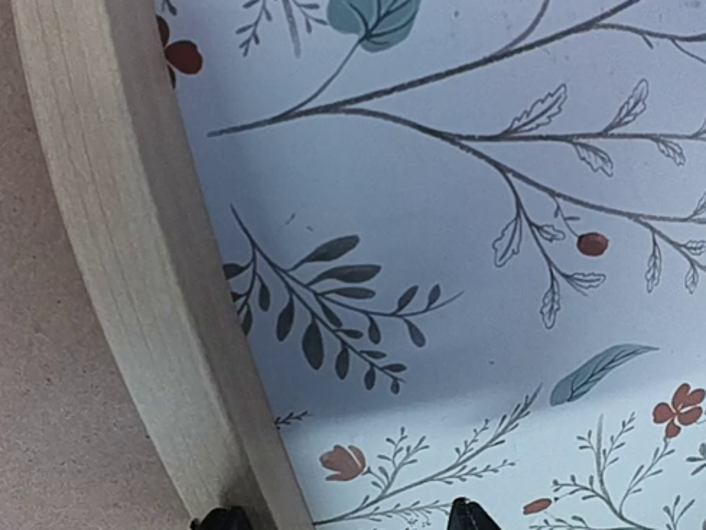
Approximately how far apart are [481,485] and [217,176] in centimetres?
10.3

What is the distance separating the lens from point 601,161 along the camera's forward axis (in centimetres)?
9.8

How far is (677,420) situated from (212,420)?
0.128 meters

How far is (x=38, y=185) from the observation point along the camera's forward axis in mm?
76

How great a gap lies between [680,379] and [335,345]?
9.7cm

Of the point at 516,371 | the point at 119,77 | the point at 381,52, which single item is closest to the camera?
the point at 119,77

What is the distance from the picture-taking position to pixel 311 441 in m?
0.115

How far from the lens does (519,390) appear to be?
0.371 feet

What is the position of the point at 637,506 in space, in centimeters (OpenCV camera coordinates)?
(9.3, 7.7, 12.8)

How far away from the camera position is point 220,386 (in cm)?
8.4

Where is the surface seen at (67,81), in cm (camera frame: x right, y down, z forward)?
(-4.6, -3.0, 6.7)

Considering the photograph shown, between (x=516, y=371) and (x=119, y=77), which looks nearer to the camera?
(x=119, y=77)

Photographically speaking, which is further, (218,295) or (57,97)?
(218,295)

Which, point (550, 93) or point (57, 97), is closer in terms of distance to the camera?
point (57, 97)

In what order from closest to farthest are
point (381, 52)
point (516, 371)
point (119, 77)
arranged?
point (119, 77) → point (381, 52) → point (516, 371)

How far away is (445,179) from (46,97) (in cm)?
7.7

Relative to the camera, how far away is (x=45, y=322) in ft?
0.275

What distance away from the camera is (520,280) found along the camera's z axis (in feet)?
0.345

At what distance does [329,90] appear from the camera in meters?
0.093

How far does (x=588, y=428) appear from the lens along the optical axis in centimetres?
11.8

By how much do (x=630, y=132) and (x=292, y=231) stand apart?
7.8cm

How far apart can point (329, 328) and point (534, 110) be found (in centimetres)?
6.4

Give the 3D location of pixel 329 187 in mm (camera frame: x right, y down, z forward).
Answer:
(-5, -16, 99)
